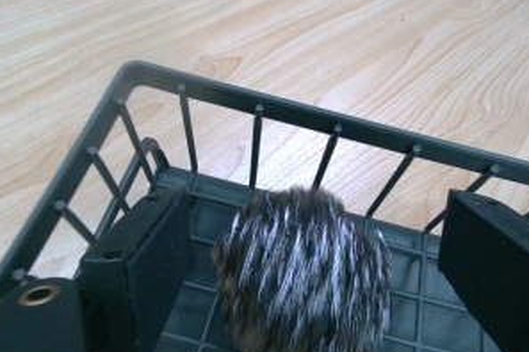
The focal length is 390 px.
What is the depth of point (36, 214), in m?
0.100
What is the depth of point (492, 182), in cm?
24.8
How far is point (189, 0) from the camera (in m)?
0.300
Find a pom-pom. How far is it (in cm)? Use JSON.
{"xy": [303, 278], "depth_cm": 10.9}
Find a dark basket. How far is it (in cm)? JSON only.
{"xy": [362, 132], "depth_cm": 12.9}
